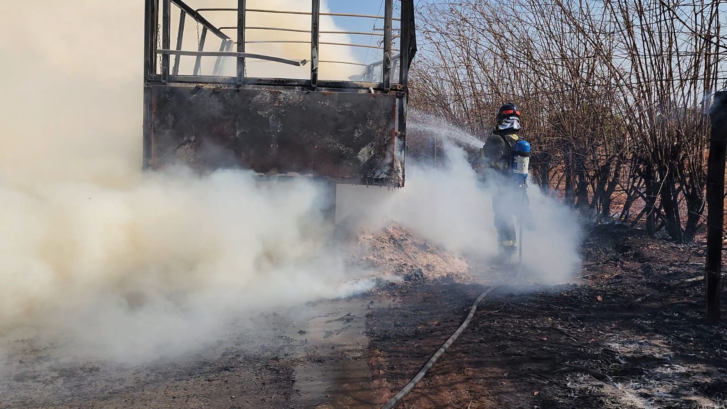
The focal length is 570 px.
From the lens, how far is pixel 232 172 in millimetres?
5598

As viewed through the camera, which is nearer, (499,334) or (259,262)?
(499,334)

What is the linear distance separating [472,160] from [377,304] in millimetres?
6730

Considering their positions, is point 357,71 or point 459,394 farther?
point 357,71

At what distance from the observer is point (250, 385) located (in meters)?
3.33

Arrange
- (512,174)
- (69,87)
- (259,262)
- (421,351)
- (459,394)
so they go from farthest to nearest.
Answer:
(69,87) → (512,174) → (259,262) → (421,351) → (459,394)

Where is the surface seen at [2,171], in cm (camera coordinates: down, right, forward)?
(-37, -399, 626)

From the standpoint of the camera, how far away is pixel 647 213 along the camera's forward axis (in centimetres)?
771

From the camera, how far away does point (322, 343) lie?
4.09 meters

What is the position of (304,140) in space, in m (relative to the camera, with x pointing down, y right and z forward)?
(-0.63, -0.59, 5.62)

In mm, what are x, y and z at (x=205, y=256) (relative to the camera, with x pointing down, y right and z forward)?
(487, -1484, 5332)

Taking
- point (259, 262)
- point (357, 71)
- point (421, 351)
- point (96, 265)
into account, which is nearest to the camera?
point (421, 351)

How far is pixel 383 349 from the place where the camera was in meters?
3.95

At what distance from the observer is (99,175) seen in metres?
5.76

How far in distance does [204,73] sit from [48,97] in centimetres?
255

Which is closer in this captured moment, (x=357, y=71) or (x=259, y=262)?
(x=259, y=262)

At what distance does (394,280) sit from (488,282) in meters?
1.09

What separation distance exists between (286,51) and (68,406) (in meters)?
12.6

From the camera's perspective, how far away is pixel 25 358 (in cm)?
364

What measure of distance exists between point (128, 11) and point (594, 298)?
10.9 m

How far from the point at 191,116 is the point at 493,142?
3807 mm

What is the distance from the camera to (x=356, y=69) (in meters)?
12.9

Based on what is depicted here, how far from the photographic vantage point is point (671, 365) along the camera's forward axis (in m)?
3.40
